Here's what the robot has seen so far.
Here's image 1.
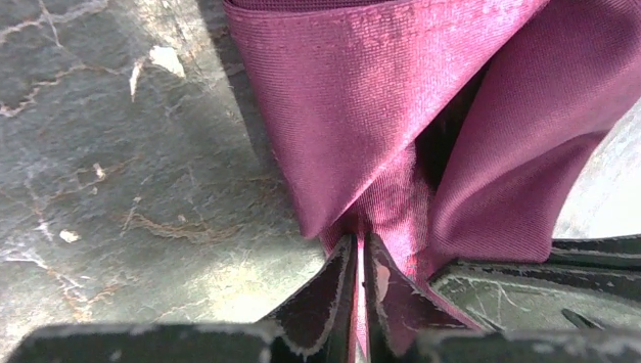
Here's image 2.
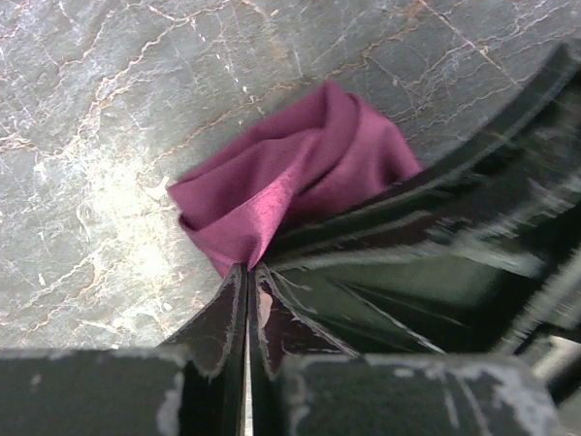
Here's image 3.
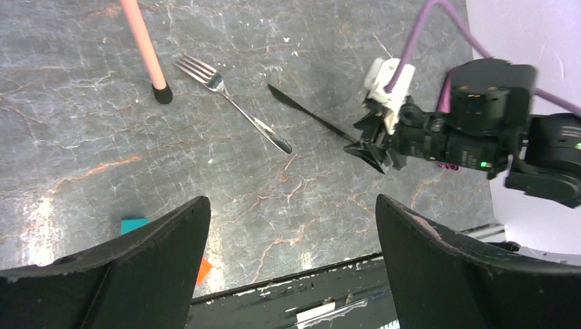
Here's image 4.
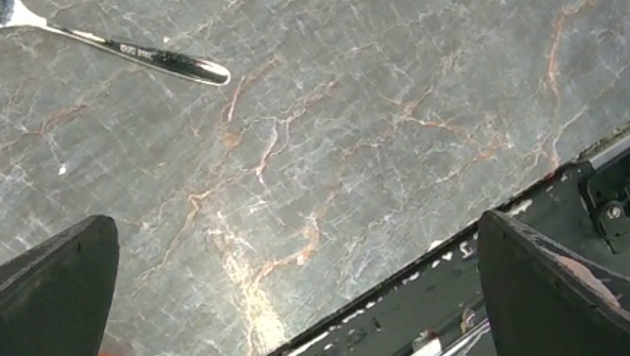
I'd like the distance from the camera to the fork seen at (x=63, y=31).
about 370 millimetres
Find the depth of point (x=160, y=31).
about 399 millimetres
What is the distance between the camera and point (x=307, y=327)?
about 421 millimetres
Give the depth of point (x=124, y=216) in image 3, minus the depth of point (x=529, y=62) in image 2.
141 millimetres
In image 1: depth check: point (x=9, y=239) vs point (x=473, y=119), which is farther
point (x=473, y=119)
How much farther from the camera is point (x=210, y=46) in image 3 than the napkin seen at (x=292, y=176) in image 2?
245 millimetres
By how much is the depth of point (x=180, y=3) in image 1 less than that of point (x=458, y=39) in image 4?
414 millimetres
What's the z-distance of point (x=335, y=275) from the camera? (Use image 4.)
about 432 millimetres
